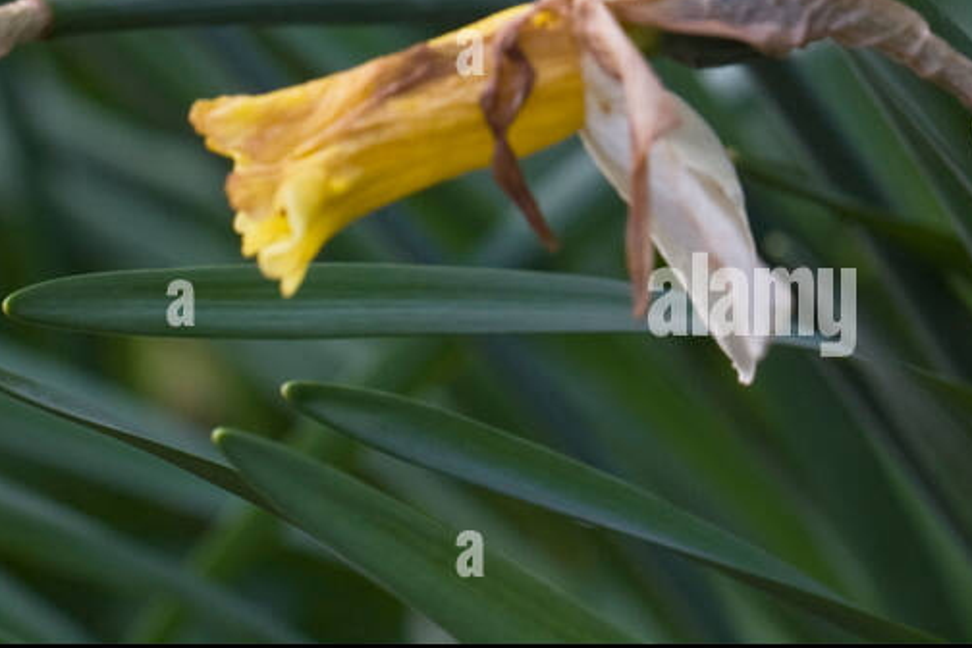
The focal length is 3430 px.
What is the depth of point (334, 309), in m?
0.343
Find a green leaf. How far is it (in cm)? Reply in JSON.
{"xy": [567, 492], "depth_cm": 34.5}
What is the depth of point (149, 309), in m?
0.343
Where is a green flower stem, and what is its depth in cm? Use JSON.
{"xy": [251, 4], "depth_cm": 33.7}
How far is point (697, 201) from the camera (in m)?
0.300
